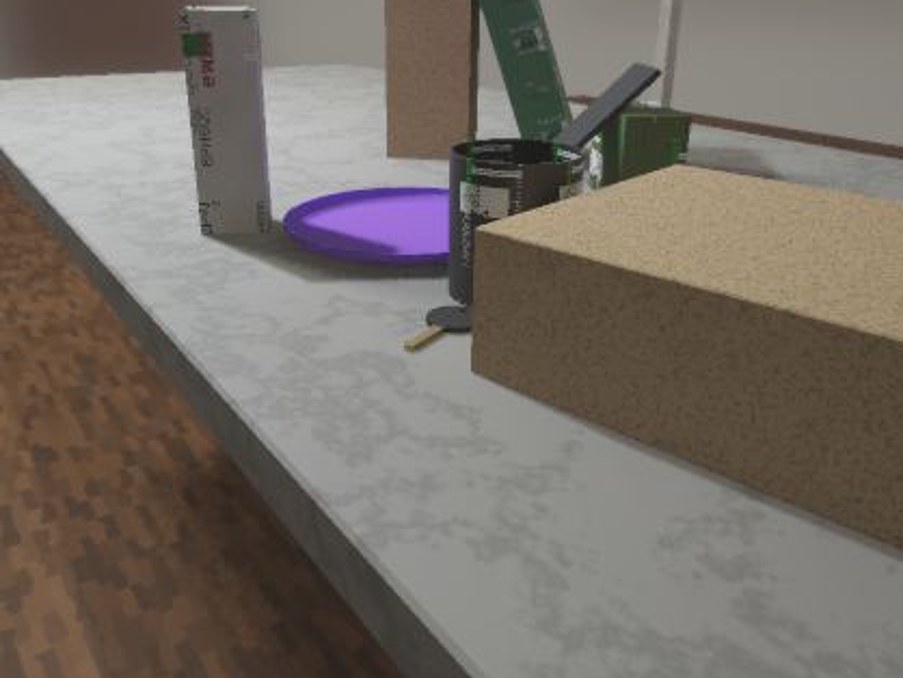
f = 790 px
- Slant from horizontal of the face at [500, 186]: 90 deg
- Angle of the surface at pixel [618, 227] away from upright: 90 deg
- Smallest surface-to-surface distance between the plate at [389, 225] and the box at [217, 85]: 11 millimetres
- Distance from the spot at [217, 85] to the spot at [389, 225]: 138 millimetres
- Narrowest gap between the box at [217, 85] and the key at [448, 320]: 172 millimetres
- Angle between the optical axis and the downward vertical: 65 deg
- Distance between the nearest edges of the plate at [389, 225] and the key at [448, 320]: 56 millimetres
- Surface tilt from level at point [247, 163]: 90 deg
